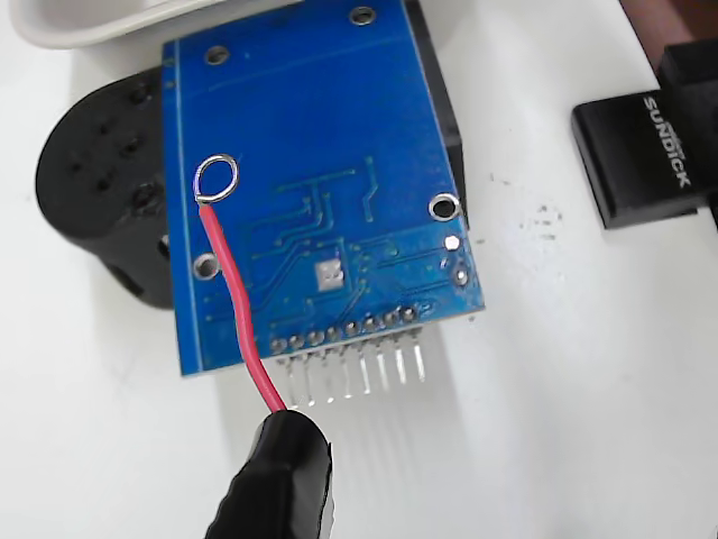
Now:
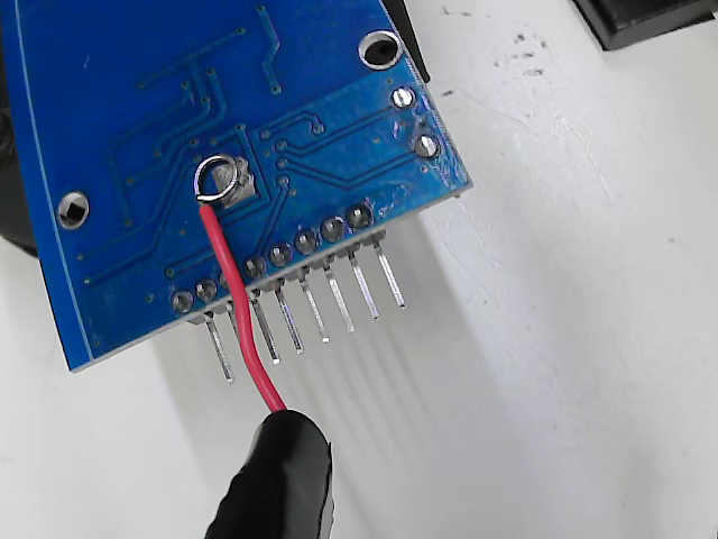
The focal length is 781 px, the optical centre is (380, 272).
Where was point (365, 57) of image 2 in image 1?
[432, 210]
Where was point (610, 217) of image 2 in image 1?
[582, 354]
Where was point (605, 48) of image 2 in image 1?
[605, 227]
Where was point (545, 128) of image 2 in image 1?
[547, 280]
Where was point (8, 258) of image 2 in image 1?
[104, 288]
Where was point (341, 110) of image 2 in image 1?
[410, 242]
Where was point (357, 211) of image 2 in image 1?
[408, 311]
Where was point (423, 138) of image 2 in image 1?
[460, 272]
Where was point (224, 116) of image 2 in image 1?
[331, 228]
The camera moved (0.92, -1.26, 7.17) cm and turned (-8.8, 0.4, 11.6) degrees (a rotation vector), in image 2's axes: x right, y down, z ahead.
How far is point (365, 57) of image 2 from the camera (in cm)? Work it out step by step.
In image 1: (432, 210)
Lens distortion: too large to triangulate
Depth: about 14.4 cm
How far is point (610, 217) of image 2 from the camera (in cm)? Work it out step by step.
In image 1: (582, 354)
Lens distortion: too large to triangulate
Depth: about 20.7 cm
